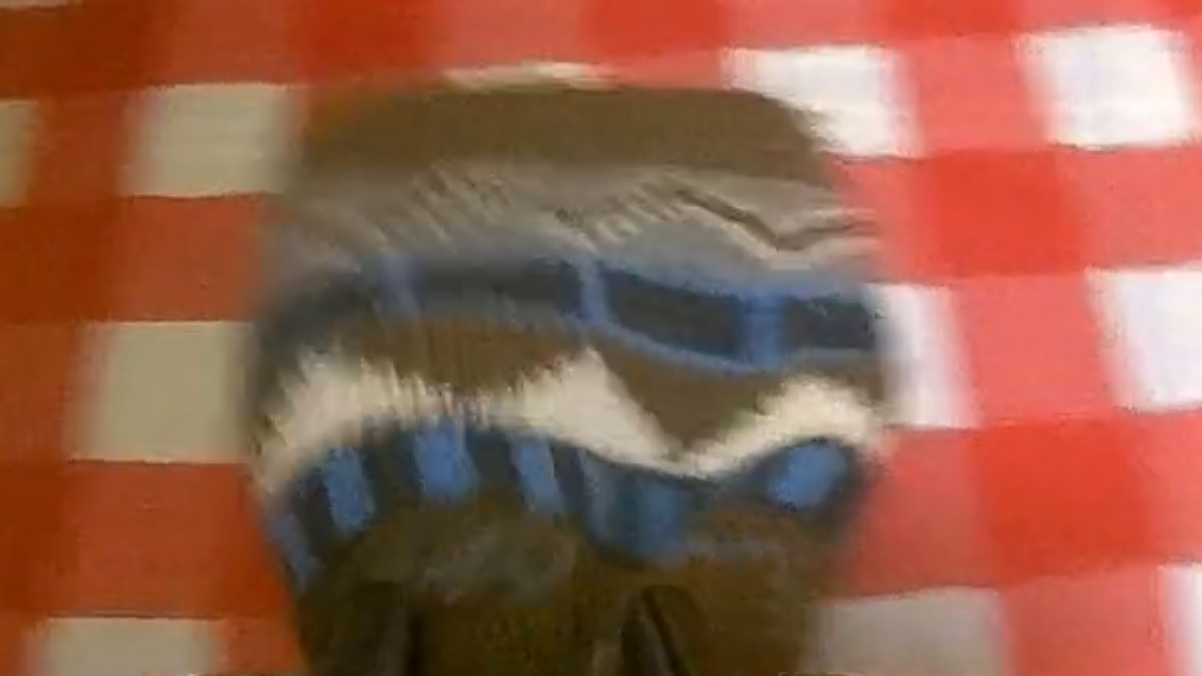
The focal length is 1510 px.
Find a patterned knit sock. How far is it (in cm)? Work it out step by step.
Location: (572, 400)
Edge pixels: (284, 566), (841, 533)
Size in pixels = √((841 − 284)² + (566 − 533)²) = 558 px
True size ≈ 5.5 cm
Depth = focal length × true size / size in pixels = 1510 × 5.5 / 558 = 14.9 cm
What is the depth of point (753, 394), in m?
0.15
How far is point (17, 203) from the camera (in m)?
0.27
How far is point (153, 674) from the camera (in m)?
0.21
